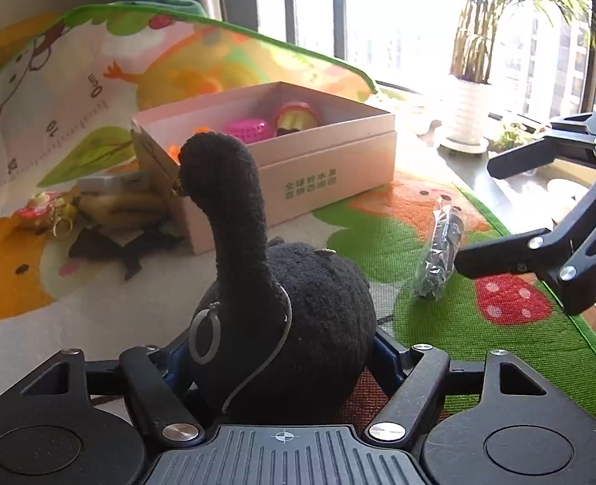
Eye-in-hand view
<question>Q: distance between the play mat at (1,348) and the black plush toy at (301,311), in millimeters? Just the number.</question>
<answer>213</answer>
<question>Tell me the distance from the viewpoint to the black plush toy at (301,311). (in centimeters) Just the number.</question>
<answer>10.3</answer>
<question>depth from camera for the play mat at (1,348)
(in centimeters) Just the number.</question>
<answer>16.3</answer>
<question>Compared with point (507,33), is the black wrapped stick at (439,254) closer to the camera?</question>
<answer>Yes</answer>
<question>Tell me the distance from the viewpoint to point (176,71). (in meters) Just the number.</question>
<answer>0.472</answer>
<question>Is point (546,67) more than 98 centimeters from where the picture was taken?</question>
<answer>Yes</answer>
